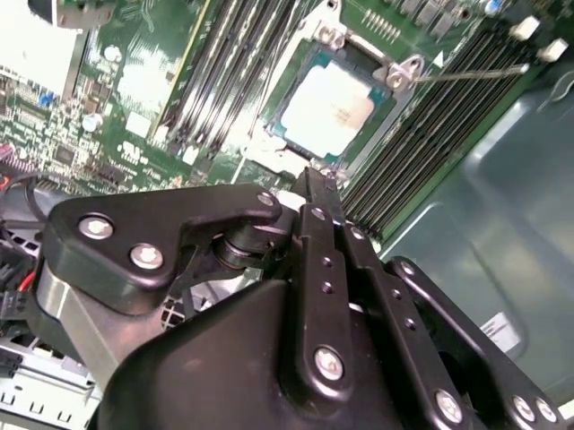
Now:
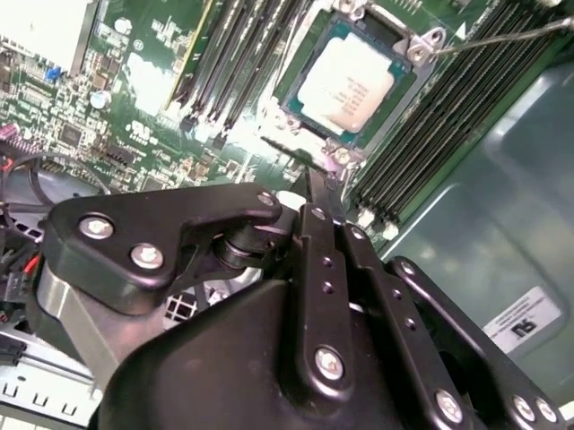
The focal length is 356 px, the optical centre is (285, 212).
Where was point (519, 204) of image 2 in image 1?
[491, 229]
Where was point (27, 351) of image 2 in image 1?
[23, 363]
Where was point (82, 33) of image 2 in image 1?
[73, 60]
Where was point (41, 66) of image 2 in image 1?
[35, 91]
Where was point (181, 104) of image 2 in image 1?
[169, 128]
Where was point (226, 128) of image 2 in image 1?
[213, 150]
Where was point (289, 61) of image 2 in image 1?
[272, 87]
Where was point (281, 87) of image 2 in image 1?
[265, 111]
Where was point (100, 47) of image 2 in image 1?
[90, 73]
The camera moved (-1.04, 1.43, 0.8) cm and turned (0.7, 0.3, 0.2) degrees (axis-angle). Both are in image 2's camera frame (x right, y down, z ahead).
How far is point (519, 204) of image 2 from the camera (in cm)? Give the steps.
Same point in image 1: (491, 229)
Lens distortion: small
Without the rotation = (491, 229) rotated by (-0.7, -0.3, -0.2) degrees = (489, 233)
Shift in x = 489 - 519 = -30 px
Pixels from centre = 489 - 285 = 204 px
Depth = (focal length · move right - pixels from centre · move ahead) / shift = (356 · (-1.04) - 204 · 0.8) / (-30) = (-370.24 - 163.2) / (-30) = -533.44 / (-30) = 17.8 cm
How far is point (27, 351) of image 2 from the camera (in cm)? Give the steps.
Same point in image 1: (23, 363)
Lens distortion: small
Without the rotation = (23, 363) rotated by (-0.7, -0.3, -0.2) degrees = (19, 370)
Shift in y = 370 - 351 = 19 px
Pixels from centre = 370 - 212 = 158 px
Depth = (focal length · move down - pixels from centre · move ahead) / shift = (356 · 1.43 - 158 · 0.8) / 19 = (509.08 - 126.4) / 19 = 382.68 / 19 = 20.1 cm
